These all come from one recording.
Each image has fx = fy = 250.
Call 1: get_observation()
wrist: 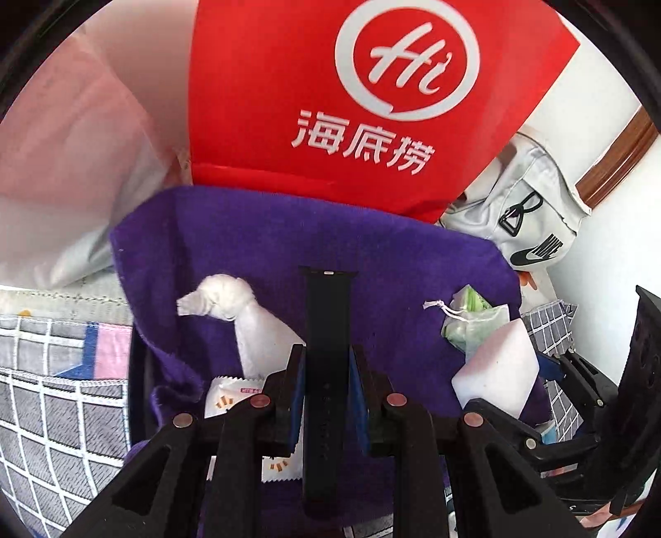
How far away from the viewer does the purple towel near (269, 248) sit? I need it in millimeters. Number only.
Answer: 172
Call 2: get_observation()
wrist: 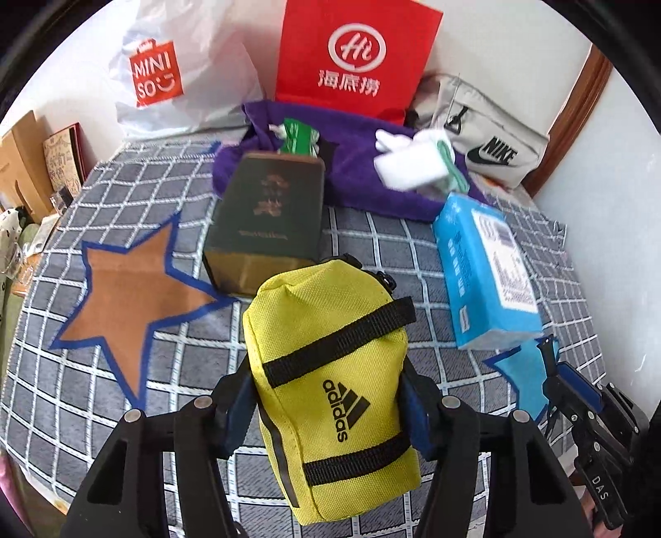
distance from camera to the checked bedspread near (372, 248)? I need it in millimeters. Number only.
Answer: 252
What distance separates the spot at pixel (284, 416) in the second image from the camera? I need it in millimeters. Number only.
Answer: 88
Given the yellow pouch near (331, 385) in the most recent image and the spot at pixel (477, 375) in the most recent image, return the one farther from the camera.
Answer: spot at pixel (477, 375) in the most recent image
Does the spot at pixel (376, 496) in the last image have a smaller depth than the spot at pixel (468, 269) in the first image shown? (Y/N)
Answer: Y
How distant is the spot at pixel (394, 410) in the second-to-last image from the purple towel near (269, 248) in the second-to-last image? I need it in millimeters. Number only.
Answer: 134
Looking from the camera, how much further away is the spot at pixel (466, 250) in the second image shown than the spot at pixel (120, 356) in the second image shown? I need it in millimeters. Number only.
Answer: 63
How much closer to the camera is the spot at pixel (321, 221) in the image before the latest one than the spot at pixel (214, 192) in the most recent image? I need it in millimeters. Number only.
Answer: 63
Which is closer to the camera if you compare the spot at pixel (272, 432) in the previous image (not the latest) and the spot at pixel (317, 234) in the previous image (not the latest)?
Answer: spot at pixel (272, 432) in the previous image (not the latest)
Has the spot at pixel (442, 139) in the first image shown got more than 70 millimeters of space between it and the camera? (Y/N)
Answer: Y
